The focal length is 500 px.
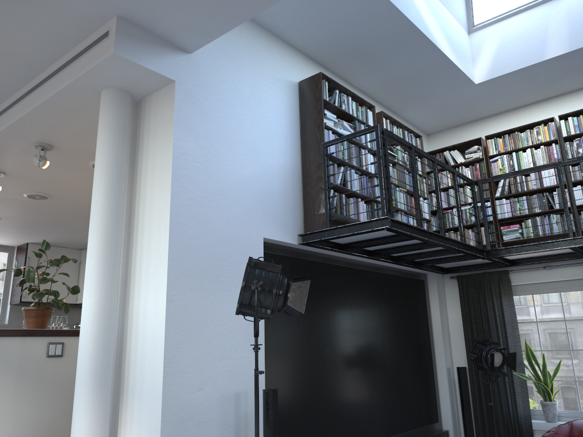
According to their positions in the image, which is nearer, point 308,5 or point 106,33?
point 106,33

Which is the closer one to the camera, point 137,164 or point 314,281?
point 137,164

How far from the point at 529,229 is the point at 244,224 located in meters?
3.84

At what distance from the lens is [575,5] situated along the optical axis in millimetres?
5556

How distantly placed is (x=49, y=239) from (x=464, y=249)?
7.35 m

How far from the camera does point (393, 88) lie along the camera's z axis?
6185 millimetres

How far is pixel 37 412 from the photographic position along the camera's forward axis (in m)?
4.21

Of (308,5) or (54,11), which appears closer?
(54,11)

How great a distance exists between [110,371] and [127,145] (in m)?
1.68

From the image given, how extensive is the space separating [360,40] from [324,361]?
10.6 feet

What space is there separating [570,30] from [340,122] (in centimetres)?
280

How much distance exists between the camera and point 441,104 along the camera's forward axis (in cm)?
663

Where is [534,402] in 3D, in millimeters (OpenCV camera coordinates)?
(2940, 2469, 6094)

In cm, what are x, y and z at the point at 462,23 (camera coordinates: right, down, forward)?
(209, -214, 615)

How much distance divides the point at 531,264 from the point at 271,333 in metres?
3.73

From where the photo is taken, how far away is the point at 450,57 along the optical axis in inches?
220

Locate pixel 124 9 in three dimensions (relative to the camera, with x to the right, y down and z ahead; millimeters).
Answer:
(-1179, -1330, 3560)

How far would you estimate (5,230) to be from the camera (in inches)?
334

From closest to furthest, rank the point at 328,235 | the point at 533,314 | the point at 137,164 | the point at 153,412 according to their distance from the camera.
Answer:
the point at 153,412 < the point at 137,164 < the point at 328,235 < the point at 533,314

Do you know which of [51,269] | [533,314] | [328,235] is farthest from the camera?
[51,269]

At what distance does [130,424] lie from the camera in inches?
135

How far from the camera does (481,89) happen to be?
626 centimetres

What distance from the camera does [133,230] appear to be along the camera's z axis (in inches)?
153
